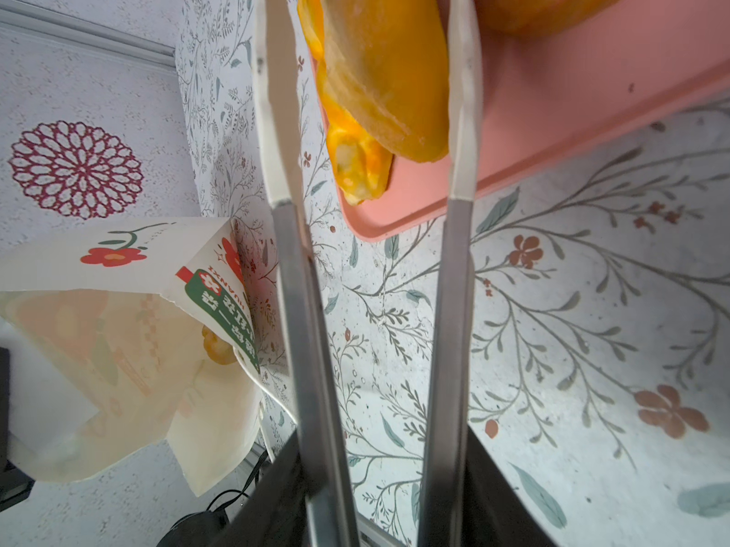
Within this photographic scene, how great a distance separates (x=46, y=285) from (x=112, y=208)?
1.548 feet

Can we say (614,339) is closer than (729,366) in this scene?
No

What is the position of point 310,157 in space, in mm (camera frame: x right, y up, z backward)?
(-48, 97, -276)

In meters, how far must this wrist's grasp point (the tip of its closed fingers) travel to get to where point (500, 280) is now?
0.094

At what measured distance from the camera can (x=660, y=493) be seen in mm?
109

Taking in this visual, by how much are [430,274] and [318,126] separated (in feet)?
0.523

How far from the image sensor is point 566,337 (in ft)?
0.420

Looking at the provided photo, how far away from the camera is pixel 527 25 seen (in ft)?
0.369

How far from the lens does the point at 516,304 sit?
0.473ft

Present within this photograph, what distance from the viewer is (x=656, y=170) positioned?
0.323 feet

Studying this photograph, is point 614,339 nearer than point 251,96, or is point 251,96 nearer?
point 614,339

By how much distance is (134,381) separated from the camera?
1.007 ft

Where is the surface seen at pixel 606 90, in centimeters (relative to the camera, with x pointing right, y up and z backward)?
(8.8, 6.3, -10.4)

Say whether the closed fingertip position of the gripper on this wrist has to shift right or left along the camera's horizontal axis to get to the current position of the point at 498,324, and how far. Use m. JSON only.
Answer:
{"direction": "right", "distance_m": 0.063}

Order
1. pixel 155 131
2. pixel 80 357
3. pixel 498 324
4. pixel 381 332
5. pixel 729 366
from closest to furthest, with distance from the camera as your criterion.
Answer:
pixel 729 366 < pixel 498 324 < pixel 381 332 < pixel 80 357 < pixel 155 131

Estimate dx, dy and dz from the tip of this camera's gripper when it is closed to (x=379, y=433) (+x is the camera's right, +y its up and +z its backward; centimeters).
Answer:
(0.7, -7.1, -15.1)

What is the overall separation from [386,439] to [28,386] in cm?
27.1

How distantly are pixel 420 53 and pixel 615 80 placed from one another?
7.0cm

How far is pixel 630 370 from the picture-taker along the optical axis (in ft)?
0.366

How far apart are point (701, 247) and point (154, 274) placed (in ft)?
1.014

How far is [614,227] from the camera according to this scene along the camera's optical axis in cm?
11.0

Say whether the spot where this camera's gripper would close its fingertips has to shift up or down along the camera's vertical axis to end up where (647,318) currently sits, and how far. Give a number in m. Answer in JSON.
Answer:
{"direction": "up", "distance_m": 0.033}

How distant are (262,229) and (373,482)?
0.918 feet

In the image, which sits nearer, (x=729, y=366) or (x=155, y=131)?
(x=729, y=366)

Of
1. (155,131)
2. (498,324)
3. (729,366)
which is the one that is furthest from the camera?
(155,131)

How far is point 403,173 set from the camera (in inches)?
7.34

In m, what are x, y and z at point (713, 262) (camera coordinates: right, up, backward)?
(0.112, 0.003, -0.091)
